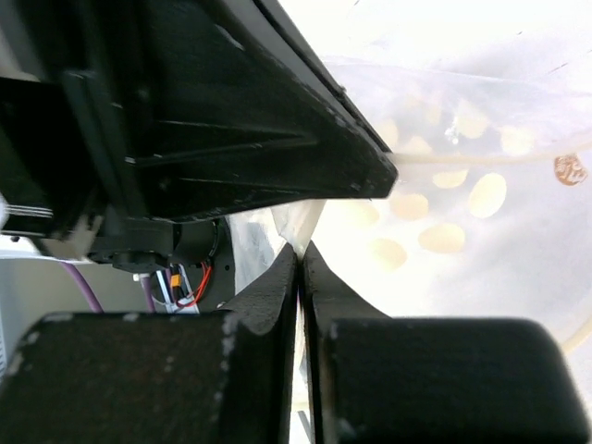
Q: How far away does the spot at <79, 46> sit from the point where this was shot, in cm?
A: 7.3
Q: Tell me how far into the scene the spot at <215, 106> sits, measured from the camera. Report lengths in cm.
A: 9.5
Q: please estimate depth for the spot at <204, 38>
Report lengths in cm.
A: 8.1
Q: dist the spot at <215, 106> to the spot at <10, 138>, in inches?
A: 1.8
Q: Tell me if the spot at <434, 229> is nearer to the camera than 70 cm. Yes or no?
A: yes
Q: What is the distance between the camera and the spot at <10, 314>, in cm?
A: 48.9
